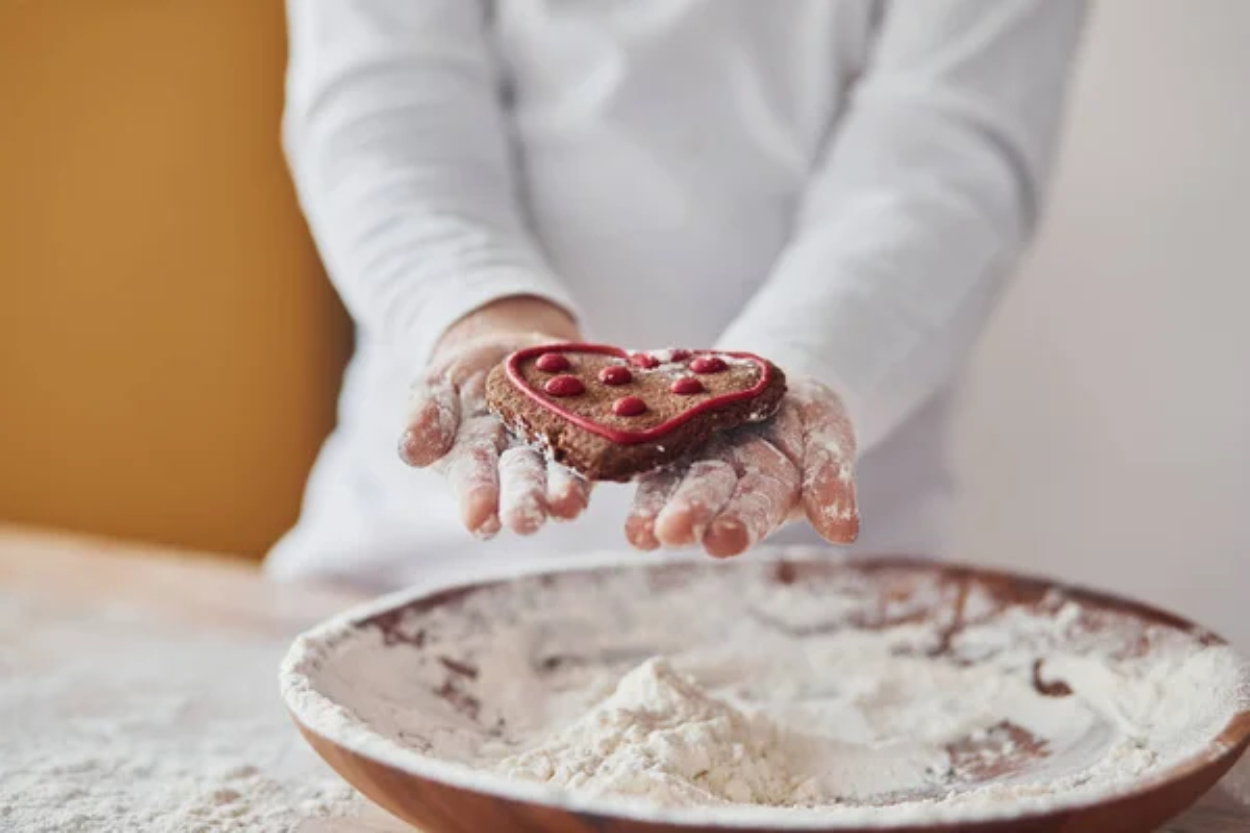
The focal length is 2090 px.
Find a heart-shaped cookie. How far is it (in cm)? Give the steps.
Position in the image: (628, 402)
Opposite edges: (490, 407), (784, 392)
Apparent size = √((784 − 490)² + (407 − 392)²) = 294 px
Physical size ≈ 9.5 cm
Depth = focal length × physical size ÷ apparent size = 2090 × 9.5 ÷ 294 = 67.5 cm
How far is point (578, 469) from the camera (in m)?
0.655
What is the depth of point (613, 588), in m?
0.796
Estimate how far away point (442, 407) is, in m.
0.692
